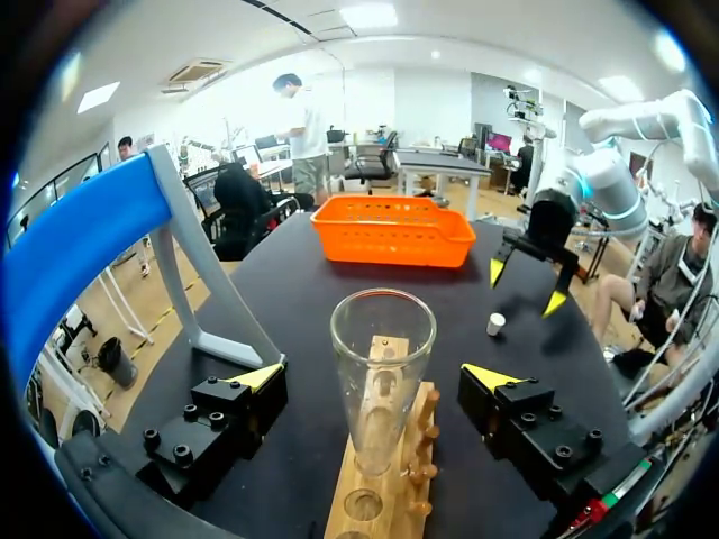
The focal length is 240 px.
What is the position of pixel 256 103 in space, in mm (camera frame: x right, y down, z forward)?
(-2458, -3823, 3640)

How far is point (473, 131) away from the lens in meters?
3.960

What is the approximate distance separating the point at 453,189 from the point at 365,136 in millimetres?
1776

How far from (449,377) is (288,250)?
0.413 meters

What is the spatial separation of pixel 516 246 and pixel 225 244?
1262 mm

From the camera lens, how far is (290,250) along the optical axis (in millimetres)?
499

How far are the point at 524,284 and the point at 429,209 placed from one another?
256 millimetres

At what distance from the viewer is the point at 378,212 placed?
0.517 meters

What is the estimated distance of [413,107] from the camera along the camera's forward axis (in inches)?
151.65

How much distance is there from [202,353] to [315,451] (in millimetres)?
218

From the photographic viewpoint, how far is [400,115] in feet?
13.063

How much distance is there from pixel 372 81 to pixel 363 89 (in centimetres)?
26.0

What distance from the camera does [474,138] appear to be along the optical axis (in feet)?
12.727

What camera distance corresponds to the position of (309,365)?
27.4 centimetres

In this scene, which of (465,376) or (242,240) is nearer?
(465,376)

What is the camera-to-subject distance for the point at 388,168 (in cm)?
234.4

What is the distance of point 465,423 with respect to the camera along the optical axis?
205 millimetres

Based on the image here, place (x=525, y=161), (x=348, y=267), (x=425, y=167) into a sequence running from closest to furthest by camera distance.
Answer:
(x=348, y=267), (x=425, y=167), (x=525, y=161)

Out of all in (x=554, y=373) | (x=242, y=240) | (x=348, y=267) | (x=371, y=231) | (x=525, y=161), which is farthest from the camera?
(x=525, y=161)

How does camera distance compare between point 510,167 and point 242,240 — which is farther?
point 510,167

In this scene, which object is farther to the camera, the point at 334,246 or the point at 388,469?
the point at 334,246

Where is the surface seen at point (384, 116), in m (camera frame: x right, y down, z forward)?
(0.282, -3.351, 4.007)

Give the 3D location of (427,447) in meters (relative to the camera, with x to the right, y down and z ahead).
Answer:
(0.044, 0.130, 0.150)
